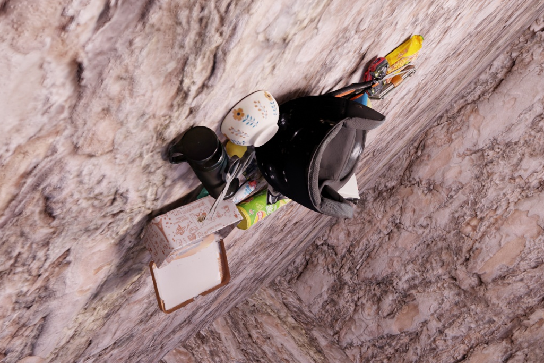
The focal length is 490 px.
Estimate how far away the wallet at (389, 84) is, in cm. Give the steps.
Edge pixels: (370, 99), (412, 65)
Real size across the line of sight ≈ 14.7 cm
Apparent size = √((412 - 370)² + (99 - 65)²) = 54 px
Depth = focal length · real size / apparent size = 490 · 14.7 / 54 = 133.4 cm
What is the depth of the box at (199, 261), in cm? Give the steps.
Edge pixels: (151, 257), (242, 217)
Real size across the line of sight ≈ 21.5 cm
Apparent size = √((242 - 151)² + (257 - 217)²) = 99 px
Depth = focal length · real size / apparent size = 490 · 21.5 / 99 = 106.4 cm
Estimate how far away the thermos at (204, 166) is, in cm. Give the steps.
Edge pixels: (180, 138), (239, 187)
Real size across the line of sight ≈ 13.8 cm
Apparent size = √((239 - 180)² + (187 - 138)²) = 77 px
Depth = focal length · real size / apparent size = 490 · 13.8 / 77 = 87.8 cm
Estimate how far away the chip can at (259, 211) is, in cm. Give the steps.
Edge pixels: (237, 227), (285, 197)
Real size across the line of sight ≈ 16.1 cm
Apparent size = √((285 - 237)² + (227 - 197)²) = 57 px
Depth = focal length · real size / apparent size = 490 · 16.1 / 57 = 138.4 cm
